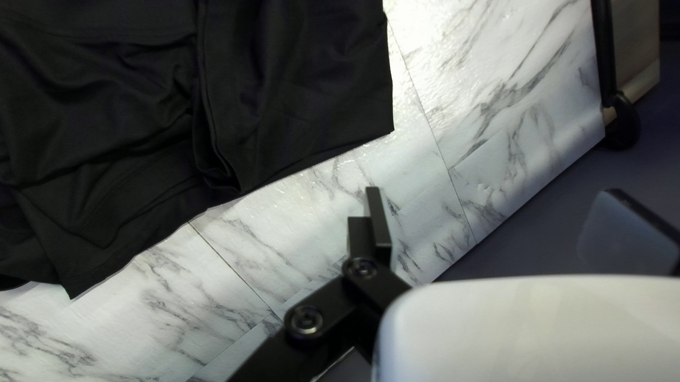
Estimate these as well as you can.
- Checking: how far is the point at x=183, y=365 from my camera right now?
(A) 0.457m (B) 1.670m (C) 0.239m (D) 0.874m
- (A) 0.457m
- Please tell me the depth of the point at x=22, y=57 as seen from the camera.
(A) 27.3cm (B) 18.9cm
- (A) 27.3cm
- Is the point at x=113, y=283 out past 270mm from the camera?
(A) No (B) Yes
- (B) Yes
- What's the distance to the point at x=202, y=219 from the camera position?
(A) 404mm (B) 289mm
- (A) 404mm
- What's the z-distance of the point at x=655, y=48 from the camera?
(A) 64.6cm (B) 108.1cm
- (A) 64.6cm
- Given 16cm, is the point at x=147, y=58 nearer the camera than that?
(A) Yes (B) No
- (B) No
